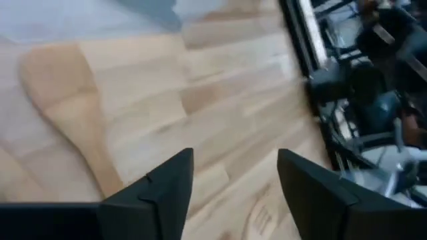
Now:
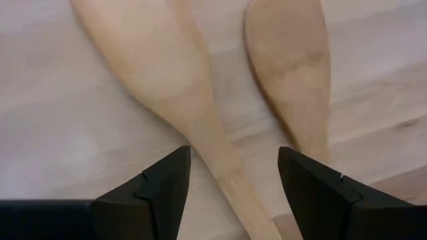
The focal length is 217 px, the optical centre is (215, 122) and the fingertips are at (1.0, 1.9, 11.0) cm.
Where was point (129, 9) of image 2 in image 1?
out of view
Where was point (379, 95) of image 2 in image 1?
[139, 112]
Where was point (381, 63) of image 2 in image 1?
[137, 92]
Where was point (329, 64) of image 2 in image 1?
[97, 94]
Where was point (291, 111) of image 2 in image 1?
[71, 129]
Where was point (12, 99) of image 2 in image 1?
out of view
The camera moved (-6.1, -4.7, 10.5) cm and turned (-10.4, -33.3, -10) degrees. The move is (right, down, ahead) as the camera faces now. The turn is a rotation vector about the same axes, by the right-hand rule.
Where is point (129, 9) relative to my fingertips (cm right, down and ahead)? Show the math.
Match in image 1: out of view, so can't triangulate
Depth: about 15.1 cm
Right of the camera = (x - centre x) * depth / focal length = (129 - 215) * 15.1 / 217 = -6.0 cm
Down from the camera = (y - centre y) * depth / focal length = (9 - 122) * 15.1 / 217 = -7.9 cm
From the fingertips = (right, down, depth) - fingertips = (-6.0, -7.9, 15.1) - (1.0, 1.9, 11.0) = (-7.0, -9.8, 4.1) cm
Would closing now pinch that exact spot? no
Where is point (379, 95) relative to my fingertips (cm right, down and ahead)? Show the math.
Match in image 1: (139, 112)
Lens distortion: small
With the camera's turn undone = (139, 112) rotated by (10.4, 33.3, 10) degrees = (275, 70)
Parallax in x = 275 - 379 = -104 px
Pixels from centre = 275 - 215 = 60 px
Depth = (focal length * move right - pixels from centre * move ahead) / parallax = (217 * (-6.1) - 60 * 10.5) / (-104) = (-1323.7 - 630) / (-104) = -1953.7 / (-104) = 18.8 cm
Right of the camera: about 14.5 cm
Down from the camera: about -2.4 cm
From the fingertips = (right, down, depth) - fingertips = (14.5, -2.4, 18.8) - (1.0, 1.9, 11.0) = (13.5, -4.3, 7.8) cm
Would closing now pinch that exact spot? no
